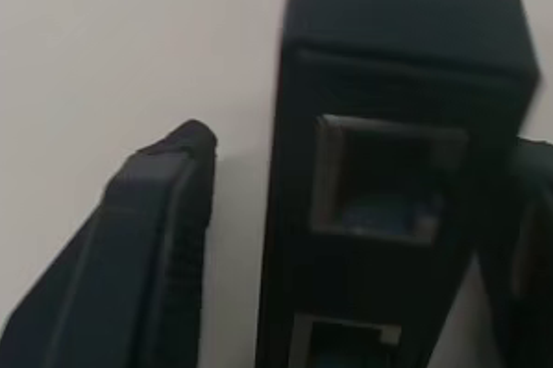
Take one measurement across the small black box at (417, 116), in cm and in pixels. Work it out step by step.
Actual size ≈ 2.2 cm
Endpoints: (276, 101), (519, 128)
Size in the image = √((519 - 276)² + (128 - 101)²) = 244 px
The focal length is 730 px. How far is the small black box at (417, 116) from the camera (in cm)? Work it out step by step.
Distance from the camera = focal length × actual size / size in the image = 730 × 2.2 / 244 = 6.6 cm
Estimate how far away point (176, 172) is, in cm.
8.1
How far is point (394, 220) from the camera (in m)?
0.070
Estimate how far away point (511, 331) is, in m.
0.082
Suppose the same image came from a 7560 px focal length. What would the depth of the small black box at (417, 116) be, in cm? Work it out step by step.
Distance from the camera = focal length × actual size / size in the image = 7560 × 2.2 / 244 = 68.2 cm
